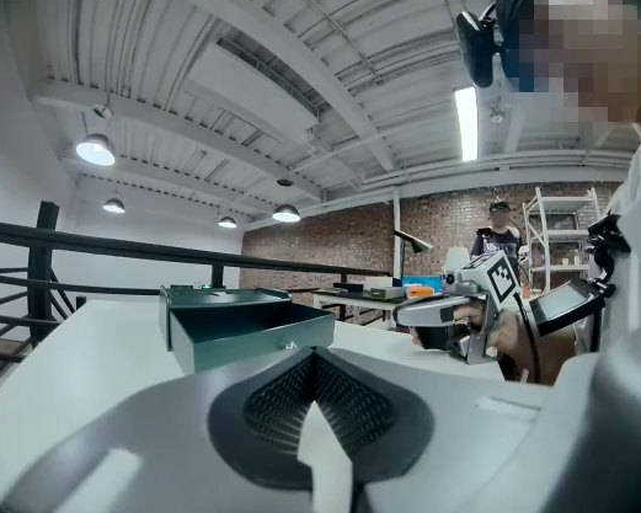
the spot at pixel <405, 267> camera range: 10.8 feet
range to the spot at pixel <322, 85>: 5.0 feet
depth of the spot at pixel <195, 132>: 7.0 feet
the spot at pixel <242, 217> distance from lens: 19.6 feet
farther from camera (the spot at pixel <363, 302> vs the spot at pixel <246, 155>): the spot at pixel <246, 155>
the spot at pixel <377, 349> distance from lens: 1.1 feet
